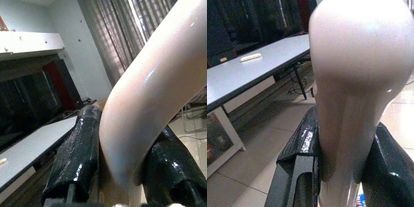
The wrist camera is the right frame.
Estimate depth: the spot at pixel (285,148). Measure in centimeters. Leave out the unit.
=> 6.8
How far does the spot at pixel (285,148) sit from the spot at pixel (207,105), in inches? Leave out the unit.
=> 22.0
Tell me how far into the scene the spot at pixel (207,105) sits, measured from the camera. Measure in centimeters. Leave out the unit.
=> 54.3
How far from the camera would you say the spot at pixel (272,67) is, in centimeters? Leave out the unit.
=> 73.0
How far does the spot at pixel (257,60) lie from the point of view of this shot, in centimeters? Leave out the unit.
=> 93.6
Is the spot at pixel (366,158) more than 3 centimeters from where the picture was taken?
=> yes
